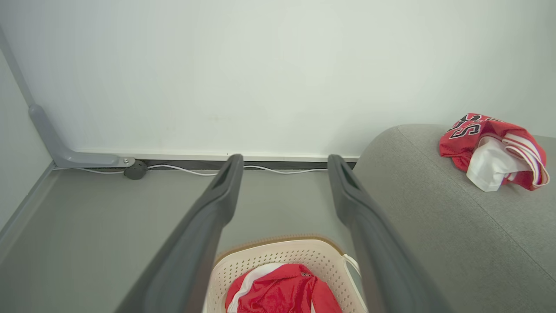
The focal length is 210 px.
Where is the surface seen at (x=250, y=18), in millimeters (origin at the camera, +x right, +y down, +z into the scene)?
(-57, -285, 452)

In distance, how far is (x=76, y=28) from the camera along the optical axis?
0.385 m

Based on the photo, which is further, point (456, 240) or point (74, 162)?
point (74, 162)

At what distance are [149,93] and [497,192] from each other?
750 mm

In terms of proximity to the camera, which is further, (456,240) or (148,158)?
(148,158)

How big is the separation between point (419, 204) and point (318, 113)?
0.360 meters

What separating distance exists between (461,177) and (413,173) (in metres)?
0.085

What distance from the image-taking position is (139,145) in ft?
1.903

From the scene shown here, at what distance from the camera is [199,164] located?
659mm

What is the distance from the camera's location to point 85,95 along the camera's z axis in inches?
18.32

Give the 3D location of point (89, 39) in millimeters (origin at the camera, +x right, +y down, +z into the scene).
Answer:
(-376, -222, 403)

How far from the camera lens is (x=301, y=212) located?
63.0 centimetres

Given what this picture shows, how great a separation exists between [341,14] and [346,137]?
0.390 meters

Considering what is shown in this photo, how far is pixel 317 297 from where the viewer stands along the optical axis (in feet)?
1.252

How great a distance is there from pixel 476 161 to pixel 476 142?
0.137ft

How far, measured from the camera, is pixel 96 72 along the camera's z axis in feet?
1.454

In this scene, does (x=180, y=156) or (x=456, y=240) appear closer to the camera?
(x=456, y=240)

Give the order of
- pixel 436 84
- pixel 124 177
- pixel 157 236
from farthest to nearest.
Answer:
pixel 436 84
pixel 124 177
pixel 157 236

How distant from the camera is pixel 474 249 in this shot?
1.108ft

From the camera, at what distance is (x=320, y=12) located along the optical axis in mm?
475

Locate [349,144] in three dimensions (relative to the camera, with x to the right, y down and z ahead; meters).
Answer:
(0.263, -0.019, 0.775)

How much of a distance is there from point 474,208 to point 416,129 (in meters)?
0.232

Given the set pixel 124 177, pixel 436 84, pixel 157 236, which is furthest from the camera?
pixel 436 84
